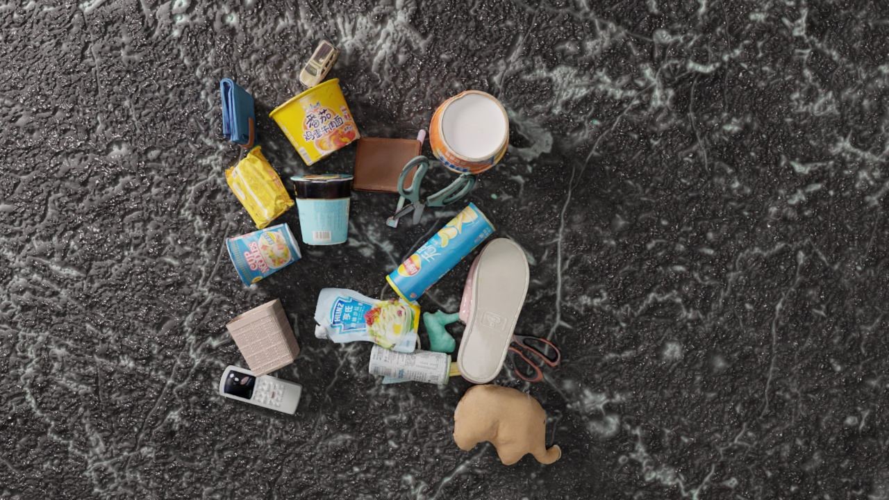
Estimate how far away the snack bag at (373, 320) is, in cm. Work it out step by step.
Opposite edges: (315, 311), (418, 326)
Actual span ≈ 19.2 cm
Span in the image = √((418 - 315)² + (326 - 311)²) = 104 px
Focal length ≈ 640 px
Depth = focal length × actual span / span in the image = 640 × 19.2 / 104 = 118.2 cm
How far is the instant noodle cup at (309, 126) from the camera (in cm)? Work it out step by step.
Opposite edges: (269, 116), (338, 79)
Actual span ≈ 13.8 cm
Span in the image = √((338 - 269)² + (116 - 79)²) = 78 px
Depth = focal length × actual span / span in the image = 640 × 13.8 / 78 = 113.2 cm
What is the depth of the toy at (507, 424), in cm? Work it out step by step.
Opposite edges: (454, 414), (561, 452)
Actual span ≈ 21.4 cm
Span in the image = √((561 - 454)² + (452 - 414)²) = 114 px
Depth = focal length × actual span / span in the image = 640 × 21.4 / 114 = 120.1 cm
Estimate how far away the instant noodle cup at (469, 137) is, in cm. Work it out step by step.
Opposite edges: (472, 90), (472, 174)
Actual span ≈ 15.0 cm
Span in the image = 174 - 90 = 84 px
Depth = focal length × actual span / span in the image = 640 × 15.0 / 84 = 114.3 cm
